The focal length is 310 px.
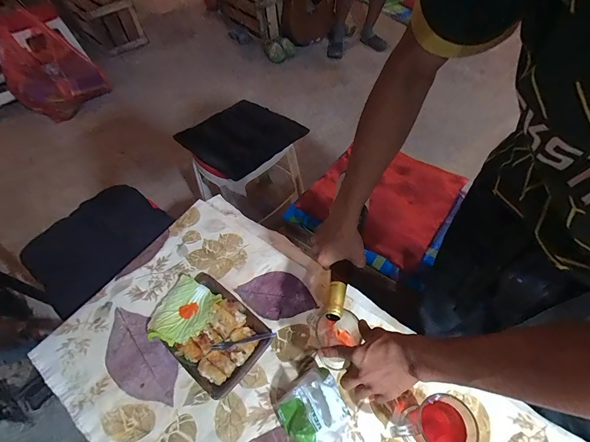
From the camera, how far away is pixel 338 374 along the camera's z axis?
58.4 cm

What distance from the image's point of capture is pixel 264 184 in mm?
1544

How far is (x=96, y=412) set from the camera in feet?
1.82

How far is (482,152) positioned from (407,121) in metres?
1.63

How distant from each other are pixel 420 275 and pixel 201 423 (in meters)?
0.57

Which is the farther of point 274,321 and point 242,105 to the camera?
point 242,105

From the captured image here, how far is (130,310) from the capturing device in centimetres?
67.4

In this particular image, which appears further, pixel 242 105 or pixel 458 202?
pixel 242 105

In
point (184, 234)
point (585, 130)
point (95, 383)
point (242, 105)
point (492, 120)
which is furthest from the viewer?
point (492, 120)

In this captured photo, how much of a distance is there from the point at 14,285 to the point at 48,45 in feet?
3.95

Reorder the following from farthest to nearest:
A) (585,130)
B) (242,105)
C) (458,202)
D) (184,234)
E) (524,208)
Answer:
(242,105) > (458,202) > (184,234) > (524,208) > (585,130)

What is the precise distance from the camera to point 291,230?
95.7 cm

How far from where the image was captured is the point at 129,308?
0.68 m

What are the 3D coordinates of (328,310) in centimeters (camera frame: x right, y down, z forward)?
(5.3, 14.1, 48.4)

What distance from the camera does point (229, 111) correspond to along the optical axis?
3.832 feet

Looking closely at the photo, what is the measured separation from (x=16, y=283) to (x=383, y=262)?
1200 mm

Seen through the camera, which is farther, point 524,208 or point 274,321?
point 274,321

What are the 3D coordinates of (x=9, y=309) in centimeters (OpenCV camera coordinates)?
(-103.0, 31.8, 111.1)

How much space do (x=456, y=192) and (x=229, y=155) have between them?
0.75m

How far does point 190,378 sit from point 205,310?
126mm

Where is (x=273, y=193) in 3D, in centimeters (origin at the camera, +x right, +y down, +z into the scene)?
(-11.0, -14.3, 158.3)

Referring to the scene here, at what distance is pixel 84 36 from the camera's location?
6.696ft

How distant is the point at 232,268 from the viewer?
72.4 centimetres
